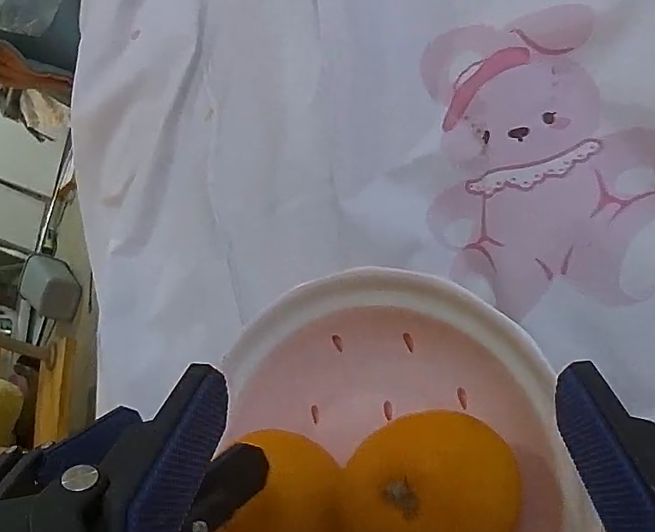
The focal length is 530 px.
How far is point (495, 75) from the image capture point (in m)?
0.22

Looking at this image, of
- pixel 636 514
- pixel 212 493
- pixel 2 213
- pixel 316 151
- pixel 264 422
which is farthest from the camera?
pixel 2 213

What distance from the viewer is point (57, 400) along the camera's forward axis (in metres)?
1.30

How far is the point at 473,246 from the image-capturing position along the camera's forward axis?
0.678 feet

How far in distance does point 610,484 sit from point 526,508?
97 millimetres

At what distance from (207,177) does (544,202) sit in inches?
8.56

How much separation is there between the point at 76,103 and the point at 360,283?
32.0cm

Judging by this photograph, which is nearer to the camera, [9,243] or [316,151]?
[316,151]

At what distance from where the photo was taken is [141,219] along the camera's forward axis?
0.35 meters

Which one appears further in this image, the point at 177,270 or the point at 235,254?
the point at 177,270

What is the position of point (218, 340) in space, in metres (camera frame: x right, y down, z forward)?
(-0.060, 0.041, 0.285)

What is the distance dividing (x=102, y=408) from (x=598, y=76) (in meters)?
0.37

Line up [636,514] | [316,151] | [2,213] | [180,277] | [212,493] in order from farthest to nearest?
[2,213] → [180,277] → [316,151] → [212,493] → [636,514]

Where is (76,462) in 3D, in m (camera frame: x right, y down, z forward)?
(-0.114, 0.088, 0.207)

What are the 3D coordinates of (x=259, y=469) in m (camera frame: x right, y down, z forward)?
(-0.024, 0.069, 0.170)

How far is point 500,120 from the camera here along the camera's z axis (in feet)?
0.69

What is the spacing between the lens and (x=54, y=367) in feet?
4.45

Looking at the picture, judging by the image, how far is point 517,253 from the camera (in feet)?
0.63

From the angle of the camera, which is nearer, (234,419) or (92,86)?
(234,419)

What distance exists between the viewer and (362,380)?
0.755 feet

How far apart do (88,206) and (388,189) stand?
0.29m

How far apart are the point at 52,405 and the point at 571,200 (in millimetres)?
1490

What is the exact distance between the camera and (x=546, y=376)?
0.16 metres
